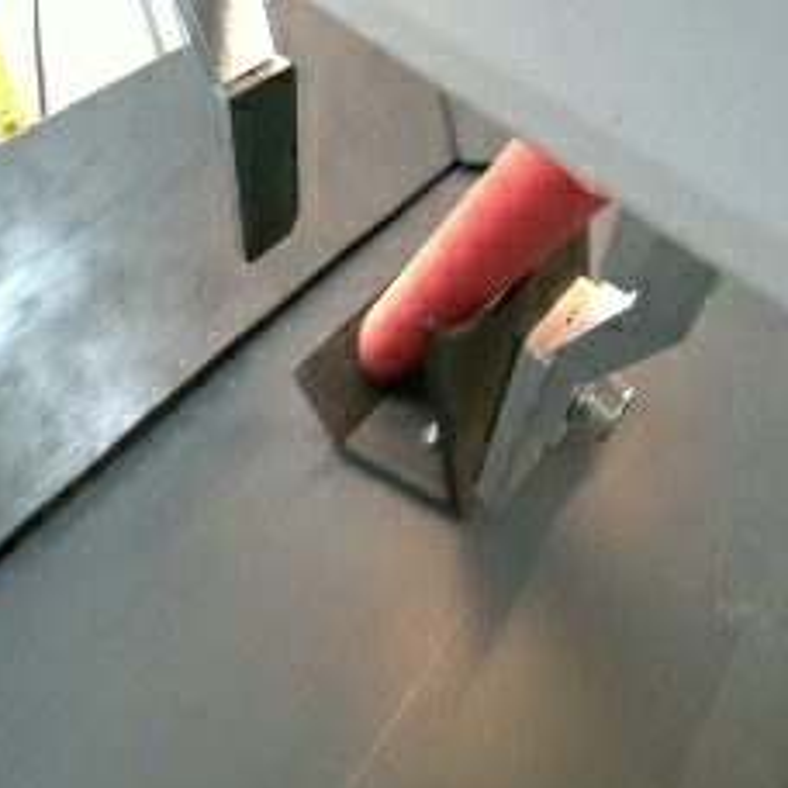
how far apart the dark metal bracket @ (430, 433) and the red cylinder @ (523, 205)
The distance is about 9.8 centimetres.

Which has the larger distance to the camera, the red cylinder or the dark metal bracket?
My answer is the dark metal bracket.

